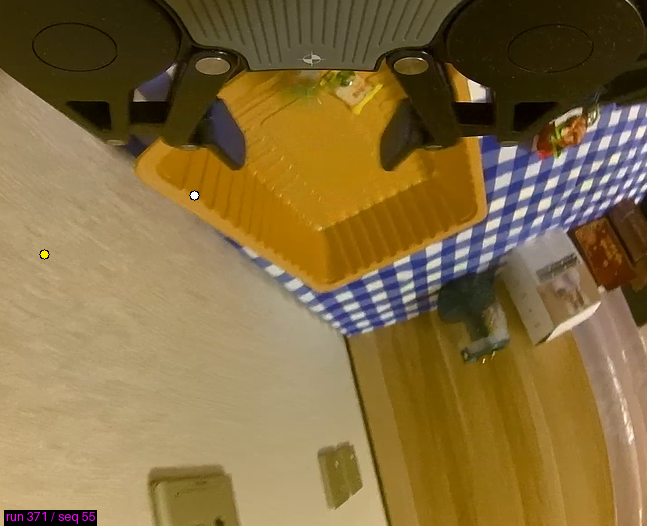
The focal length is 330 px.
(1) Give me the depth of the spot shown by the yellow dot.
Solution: About 14.4cm.
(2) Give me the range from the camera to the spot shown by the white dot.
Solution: About 22.5cm.
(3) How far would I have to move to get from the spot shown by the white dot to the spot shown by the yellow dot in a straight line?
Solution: About 11.4cm.
